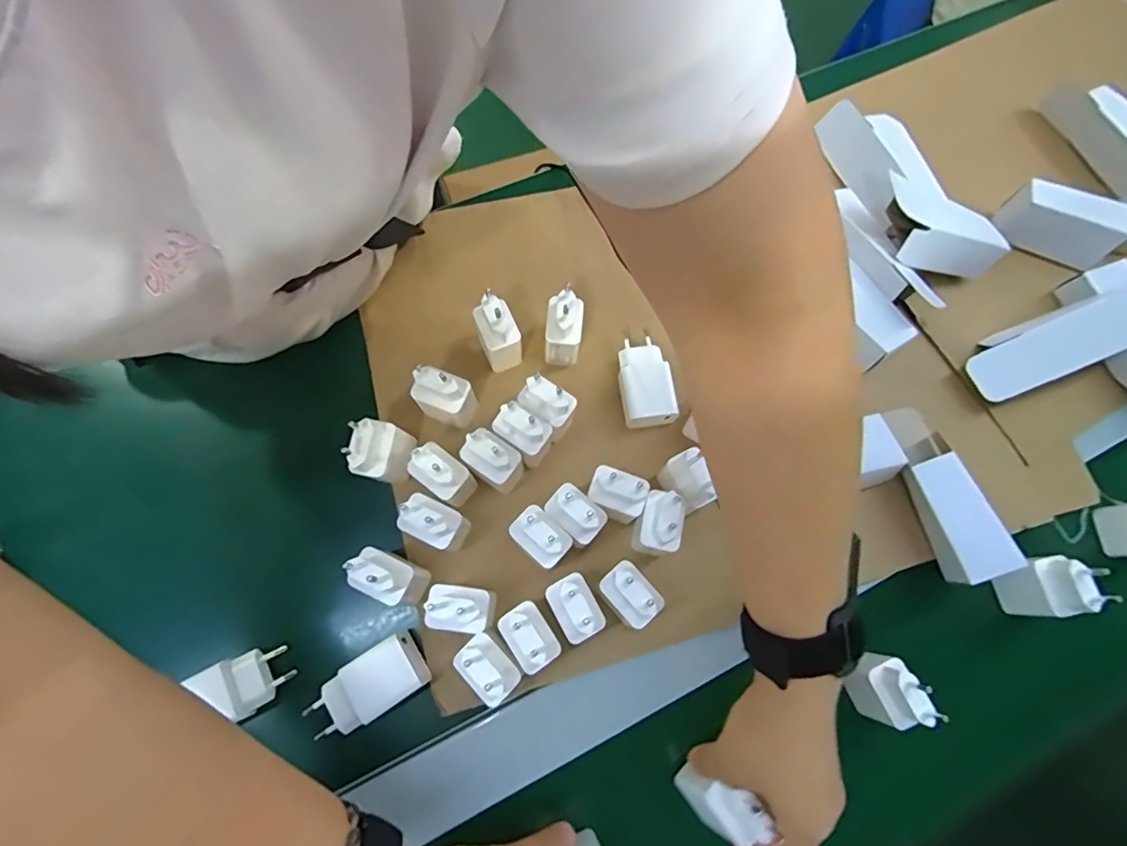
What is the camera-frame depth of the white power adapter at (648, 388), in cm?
43.1
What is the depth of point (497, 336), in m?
0.399
